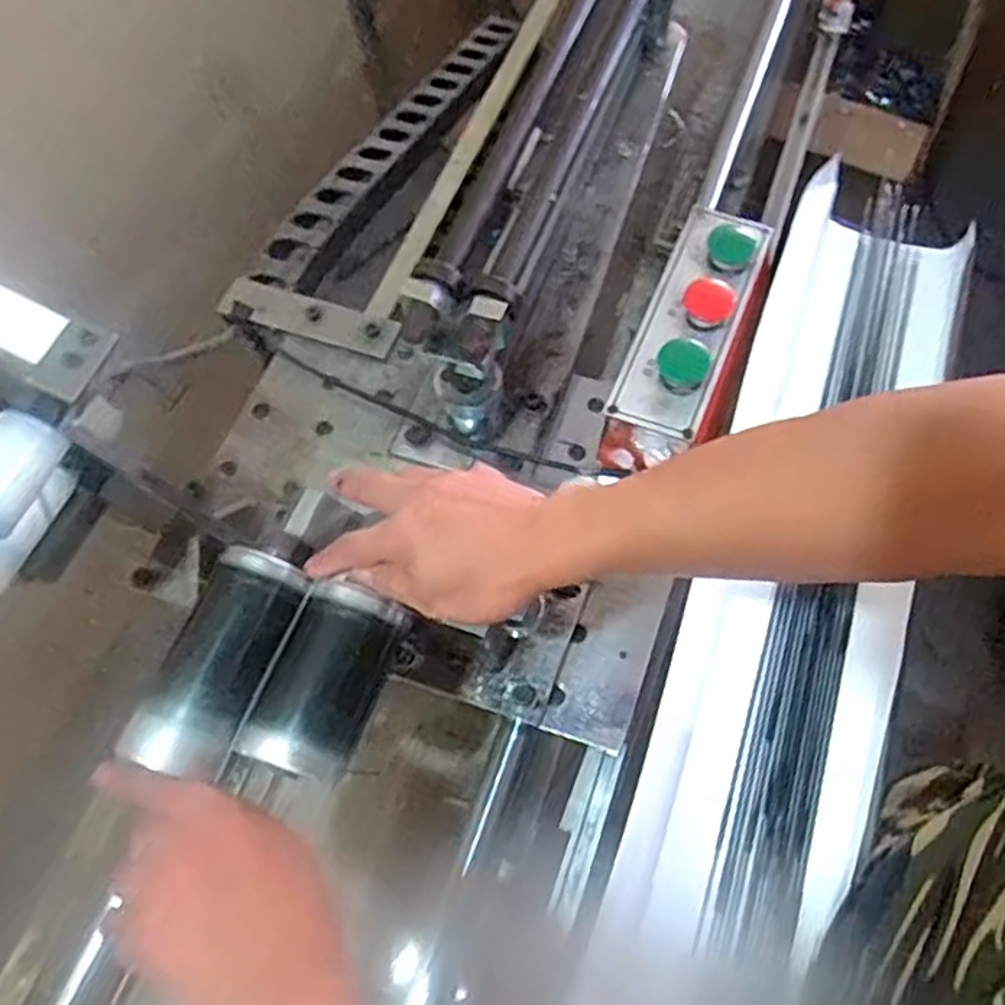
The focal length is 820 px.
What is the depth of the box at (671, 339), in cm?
68.2
